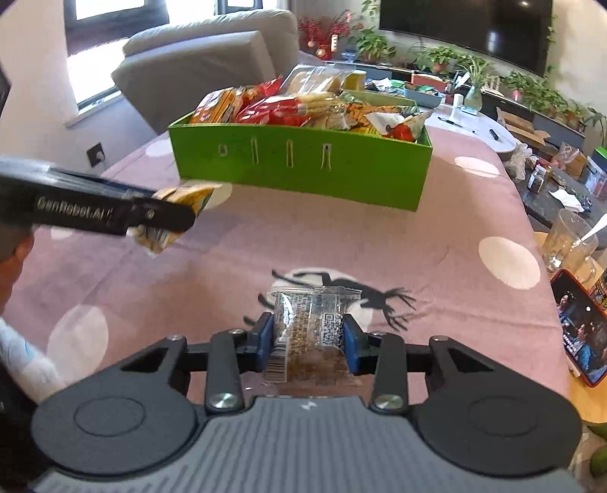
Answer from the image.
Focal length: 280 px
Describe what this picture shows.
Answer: A gripper holds a clear packet above a table with a pink spotted cloth, while another gripper holds a packet near a green box full of wrapped items in a living room.
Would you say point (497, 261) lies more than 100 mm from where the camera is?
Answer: Yes
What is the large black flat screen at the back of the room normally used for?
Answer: Watching shows and videos
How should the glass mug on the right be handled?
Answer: Grip it gently but securely and keep it upright, since glass can break and there is something standing in it.
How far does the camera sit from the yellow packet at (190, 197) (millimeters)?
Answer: About 171 mm
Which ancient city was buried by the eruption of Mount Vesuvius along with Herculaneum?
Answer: Pompeii was buried by the eruption in AD 79.
